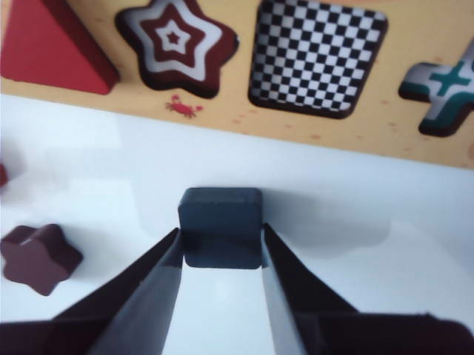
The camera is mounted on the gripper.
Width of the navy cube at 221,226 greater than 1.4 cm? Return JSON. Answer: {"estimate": true}
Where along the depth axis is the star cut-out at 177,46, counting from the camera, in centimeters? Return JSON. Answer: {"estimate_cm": 10.5}
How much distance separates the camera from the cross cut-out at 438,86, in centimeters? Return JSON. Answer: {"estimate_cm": 10.4}
